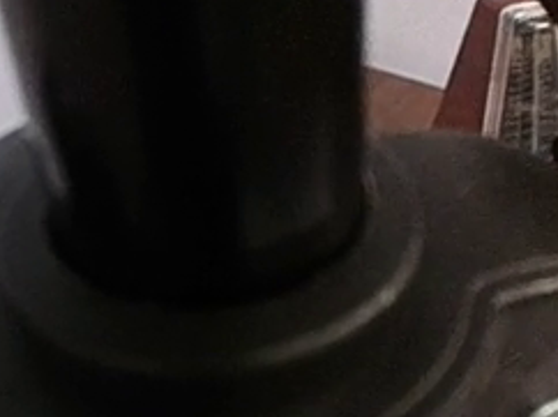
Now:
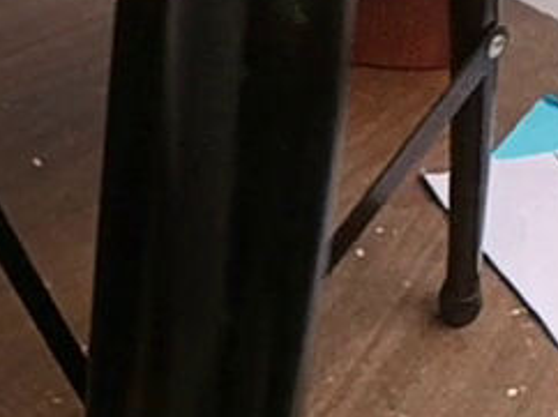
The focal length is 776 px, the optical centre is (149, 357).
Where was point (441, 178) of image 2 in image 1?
out of view
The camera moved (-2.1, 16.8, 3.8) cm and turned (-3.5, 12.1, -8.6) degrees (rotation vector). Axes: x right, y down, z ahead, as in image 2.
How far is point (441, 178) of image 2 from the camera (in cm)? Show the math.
Same point in image 1: out of view, so can't triangulate
Estimated depth ≈ 37.5 cm
